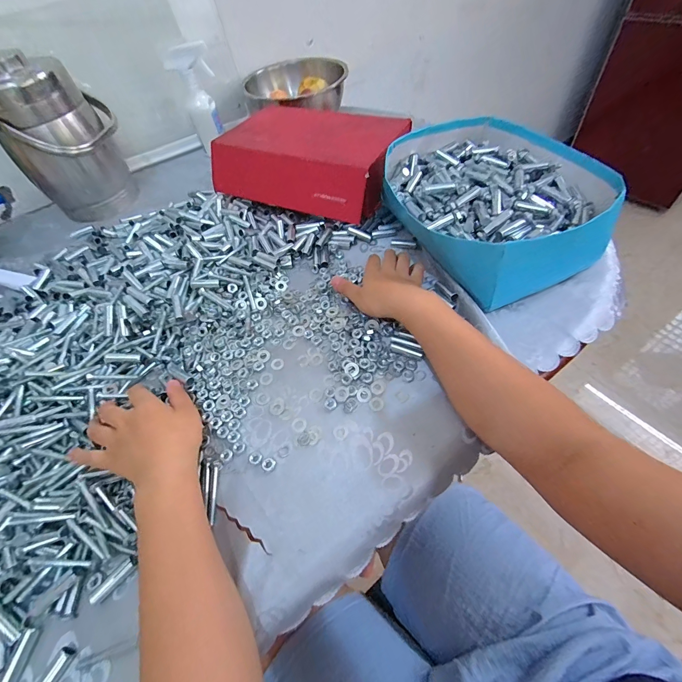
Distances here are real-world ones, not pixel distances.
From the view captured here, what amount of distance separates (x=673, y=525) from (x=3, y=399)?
62.9 cm

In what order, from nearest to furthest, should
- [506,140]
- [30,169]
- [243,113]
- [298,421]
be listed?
[298,421] → [506,140] → [30,169] → [243,113]

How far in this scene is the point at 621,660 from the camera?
33.5cm

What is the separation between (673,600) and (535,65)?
1.879 m

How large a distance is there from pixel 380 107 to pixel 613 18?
3.022 feet

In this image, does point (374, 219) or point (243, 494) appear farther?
point (374, 219)

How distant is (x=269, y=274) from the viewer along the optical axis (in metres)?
0.489

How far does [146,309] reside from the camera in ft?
1.397

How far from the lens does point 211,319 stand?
44.6 cm

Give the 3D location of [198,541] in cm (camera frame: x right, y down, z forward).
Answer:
(-11.2, 15.8, 26.2)

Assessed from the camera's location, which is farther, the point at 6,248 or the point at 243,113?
the point at 243,113

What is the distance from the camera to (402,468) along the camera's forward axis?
31.9 cm

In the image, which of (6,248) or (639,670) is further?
(6,248)

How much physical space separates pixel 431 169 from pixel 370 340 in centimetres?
30.0

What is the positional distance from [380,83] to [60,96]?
151.8 cm

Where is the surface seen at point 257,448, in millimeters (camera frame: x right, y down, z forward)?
(-87, 112, 349)

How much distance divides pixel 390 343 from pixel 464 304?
0.107 meters

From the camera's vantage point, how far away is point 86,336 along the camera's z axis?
442mm

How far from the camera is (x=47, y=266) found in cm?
54.3

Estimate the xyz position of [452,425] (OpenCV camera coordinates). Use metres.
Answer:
(0.114, 0.086, 0.339)

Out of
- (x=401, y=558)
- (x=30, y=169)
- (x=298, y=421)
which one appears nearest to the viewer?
(x=298, y=421)

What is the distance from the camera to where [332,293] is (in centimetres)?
45.7

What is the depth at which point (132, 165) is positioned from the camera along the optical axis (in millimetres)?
732
